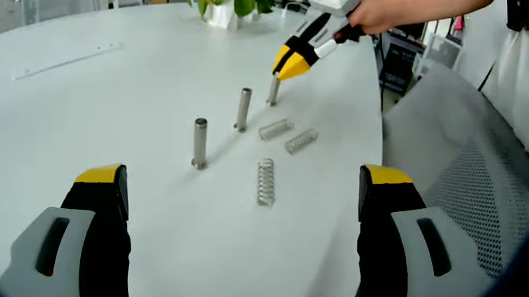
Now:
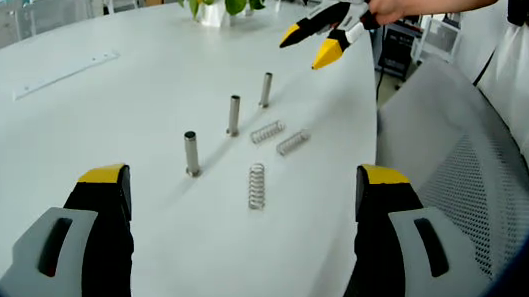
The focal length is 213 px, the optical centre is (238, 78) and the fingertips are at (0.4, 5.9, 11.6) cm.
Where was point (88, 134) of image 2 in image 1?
[89, 121]
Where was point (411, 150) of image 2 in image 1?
[416, 155]
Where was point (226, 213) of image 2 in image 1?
[233, 208]
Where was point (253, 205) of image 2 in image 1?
[262, 200]
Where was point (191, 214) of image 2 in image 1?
[196, 207]
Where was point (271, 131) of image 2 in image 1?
[279, 128]
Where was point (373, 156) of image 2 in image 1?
[379, 160]
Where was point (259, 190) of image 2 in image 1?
[268, 185]
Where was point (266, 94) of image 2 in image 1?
[274, 92]
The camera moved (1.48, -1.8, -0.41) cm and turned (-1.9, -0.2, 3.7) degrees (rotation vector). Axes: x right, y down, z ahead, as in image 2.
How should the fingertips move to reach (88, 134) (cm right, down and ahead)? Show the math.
Same point in image 1: (89, 121)
Lens distortion: too large to triangulate
Estimated depth ≈ 23.3 cm
Right of the camera ≈ -20.8 cm
Down from the camera ≈ 7.8 cm
From the fingertips = (right, down, depth) - fingertips = (-20.8, 7.8, 23.3) - (0.4, 5.9, 11.6) = (-21.2, 1.9, 11.7) cm
Between the fingers? no
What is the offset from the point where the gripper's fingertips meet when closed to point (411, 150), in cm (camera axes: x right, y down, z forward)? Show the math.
Same point in image 1: (416, 155)
Lens distortion: too large to triangulate
Estimated depth ≈ 21.5 cm
Right of the camera ≈ 24.7 cm
Down from the camera ≈ 10.3 cm
From the fingertips = (right, down, depth) - fingertips = (24.7, 10.3, 21.5) - (0.4, 5.9, 11.6) = (24.3, 4.4, 9.9) cm
Between the fingers? no
